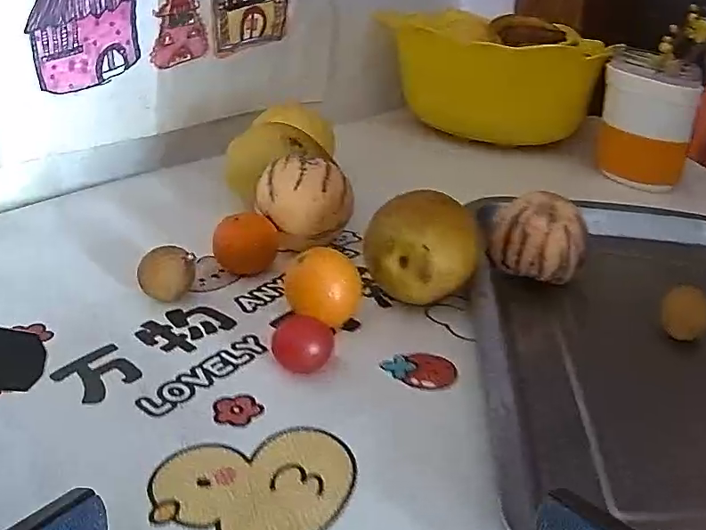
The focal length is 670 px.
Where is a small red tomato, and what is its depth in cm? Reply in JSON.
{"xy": [303, 342], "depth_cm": 25.1}
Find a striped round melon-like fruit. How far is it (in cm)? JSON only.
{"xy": [537, 238], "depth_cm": 30.5}
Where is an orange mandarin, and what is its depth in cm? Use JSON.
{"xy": [323, 287], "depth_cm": 27.0}
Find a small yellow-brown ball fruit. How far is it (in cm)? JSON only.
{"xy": [685, 311], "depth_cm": 27.4}
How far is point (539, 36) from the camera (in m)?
0.532
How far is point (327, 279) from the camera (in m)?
0.271
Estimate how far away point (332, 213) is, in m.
0.328
